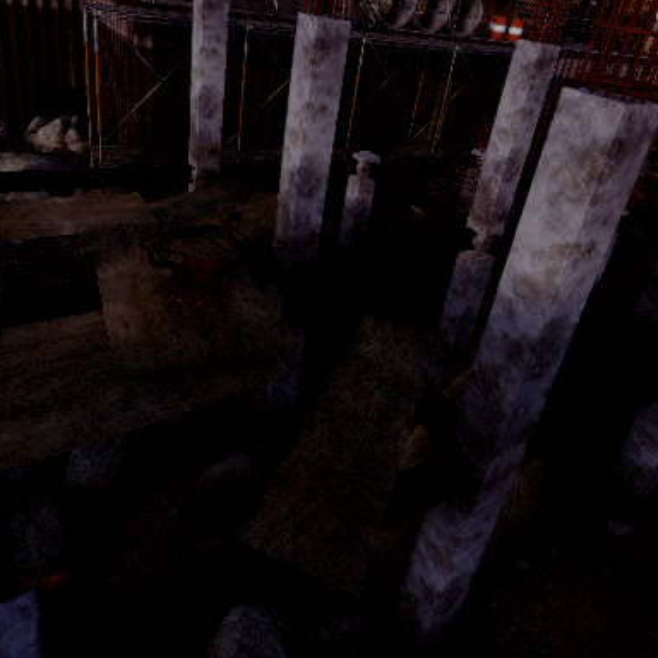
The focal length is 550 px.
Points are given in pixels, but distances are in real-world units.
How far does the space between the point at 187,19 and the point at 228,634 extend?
1353 centimetres

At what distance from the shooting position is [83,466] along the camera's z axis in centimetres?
1035

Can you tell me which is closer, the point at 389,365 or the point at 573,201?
the point at 573,201

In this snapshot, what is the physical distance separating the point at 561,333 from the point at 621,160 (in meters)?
1.83

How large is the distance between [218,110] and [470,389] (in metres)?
9.50

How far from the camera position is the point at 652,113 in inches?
171

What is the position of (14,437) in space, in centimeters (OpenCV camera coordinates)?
(-323, 106, 590)

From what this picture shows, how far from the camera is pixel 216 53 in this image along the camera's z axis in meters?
11.7

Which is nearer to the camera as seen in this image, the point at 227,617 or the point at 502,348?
the point at 502,348

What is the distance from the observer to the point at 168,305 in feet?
26.5

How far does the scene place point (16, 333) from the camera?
23.7ft

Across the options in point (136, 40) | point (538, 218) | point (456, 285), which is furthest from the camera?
point (136, 40)

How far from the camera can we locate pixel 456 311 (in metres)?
13.5

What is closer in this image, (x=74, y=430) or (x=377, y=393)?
(x=74, y=430)

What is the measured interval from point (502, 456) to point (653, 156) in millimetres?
22351

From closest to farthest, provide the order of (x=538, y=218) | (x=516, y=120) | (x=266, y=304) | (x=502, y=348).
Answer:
1. (x=538, y=218)
2. (x=502, y=348)
3. (x=266, y=304)
4. (x=516, y=120)

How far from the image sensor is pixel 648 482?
10360 millimetres

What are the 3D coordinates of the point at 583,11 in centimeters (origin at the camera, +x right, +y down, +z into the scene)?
(1396, -1744, 2759)

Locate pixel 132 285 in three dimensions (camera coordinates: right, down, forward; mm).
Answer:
(-2994, -726, 8393)

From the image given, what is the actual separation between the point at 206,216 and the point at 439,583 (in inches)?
296

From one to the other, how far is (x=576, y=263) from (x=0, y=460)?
585 centimetres

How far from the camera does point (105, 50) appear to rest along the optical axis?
1839cm

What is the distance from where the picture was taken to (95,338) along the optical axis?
7.36 metres
